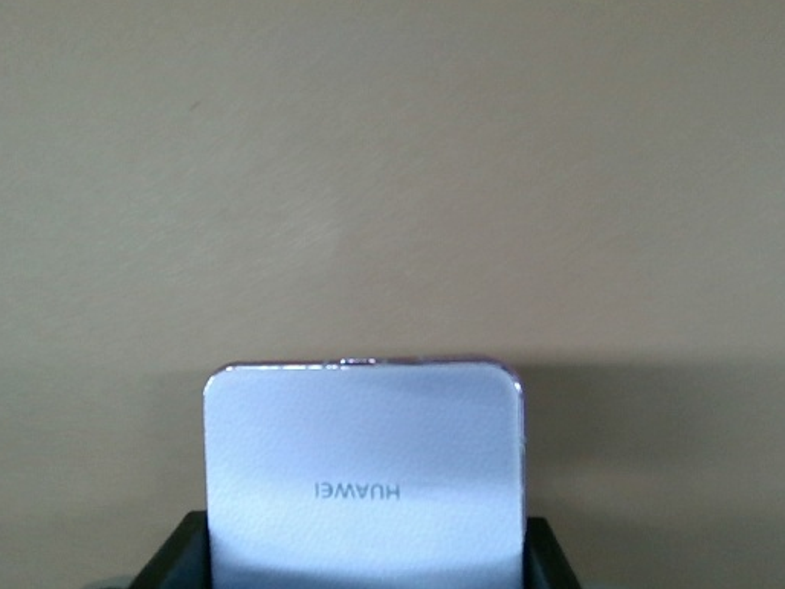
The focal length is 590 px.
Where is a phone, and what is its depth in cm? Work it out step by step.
Pixel: (367, 476)
Endpoints: (208, 522), (524, 522)
Size in pixels = 524 - 208 = 316 px
Physical size ≈ 7.0 cm
Depth = focal length · physical size / size in pixels = 590 · 7.0 / 316 = 13.1 cm
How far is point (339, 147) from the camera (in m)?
0.174
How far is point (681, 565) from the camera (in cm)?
17.7
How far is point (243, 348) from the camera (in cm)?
17.6
